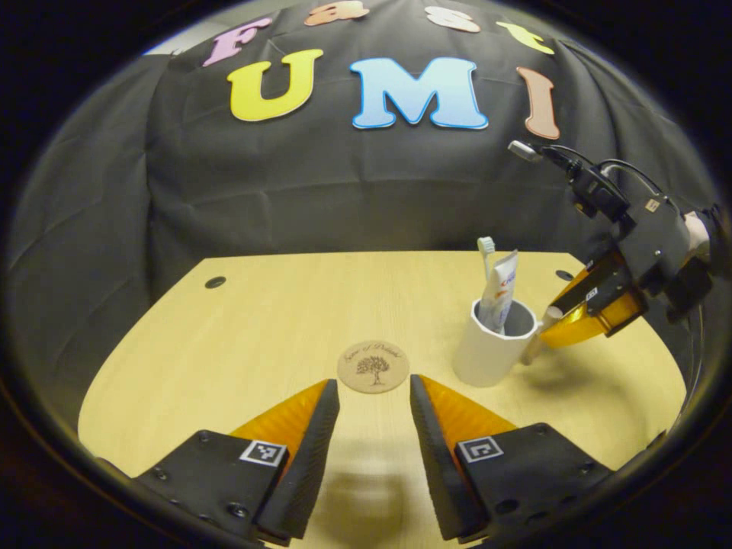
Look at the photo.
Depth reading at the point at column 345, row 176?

26.7 inches

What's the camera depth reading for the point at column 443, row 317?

16.5 inches

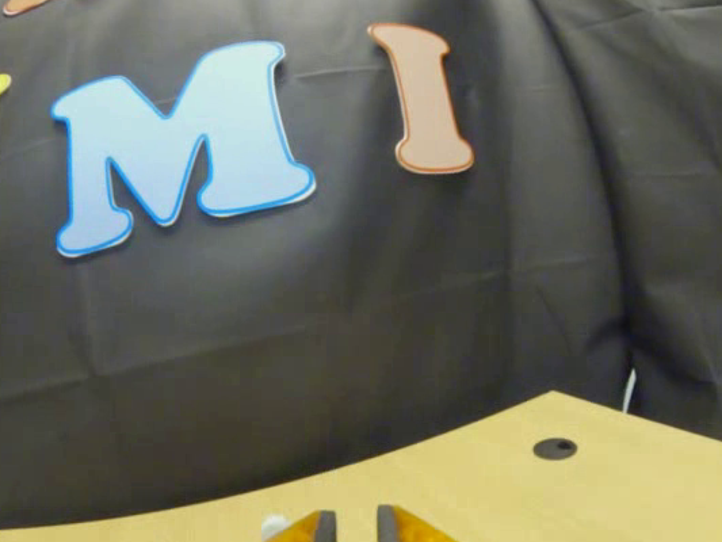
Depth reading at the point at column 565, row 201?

28.8 inches

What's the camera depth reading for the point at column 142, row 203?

22.7 inches

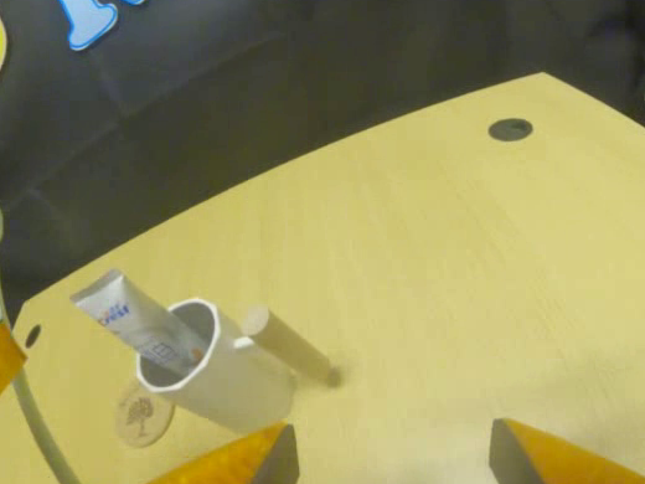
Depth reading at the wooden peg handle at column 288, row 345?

8.9 inches

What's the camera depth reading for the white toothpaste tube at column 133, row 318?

8.8 inches

